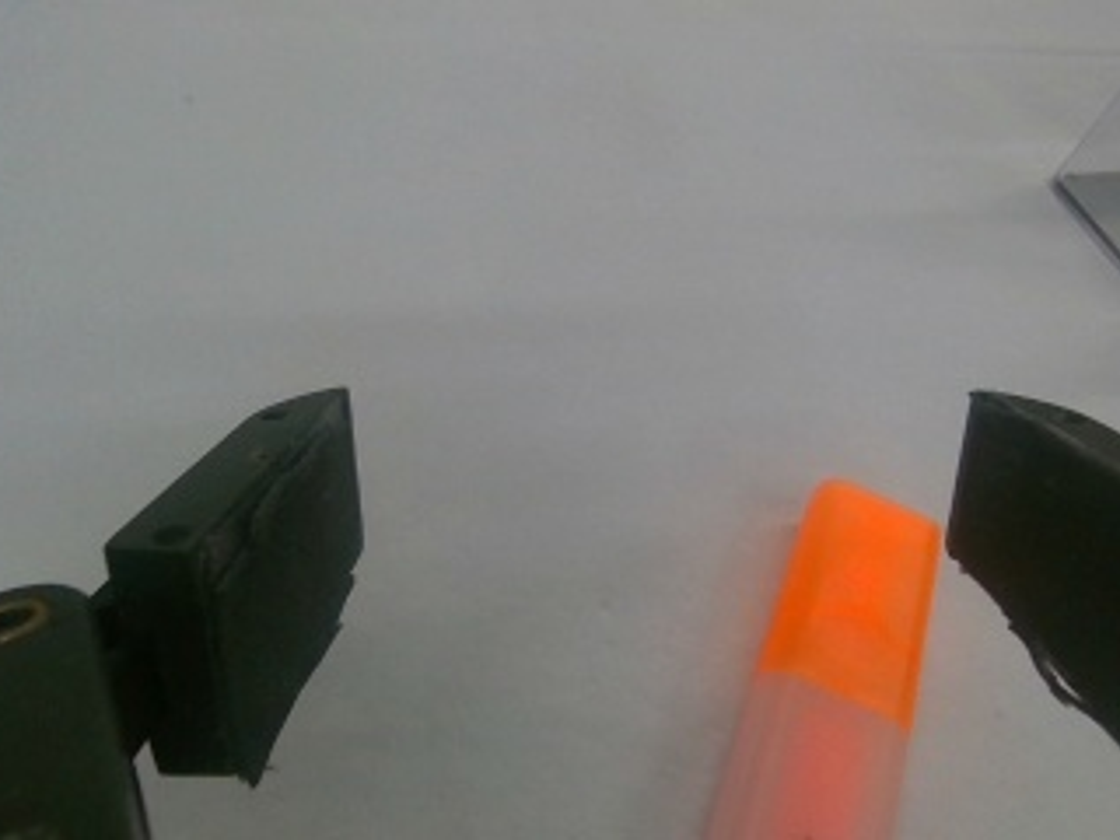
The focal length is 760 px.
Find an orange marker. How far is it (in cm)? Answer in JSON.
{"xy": [810, 778], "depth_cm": 10.9}
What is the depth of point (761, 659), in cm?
12.7
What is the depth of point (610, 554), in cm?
14.3
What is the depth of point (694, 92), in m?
0.236
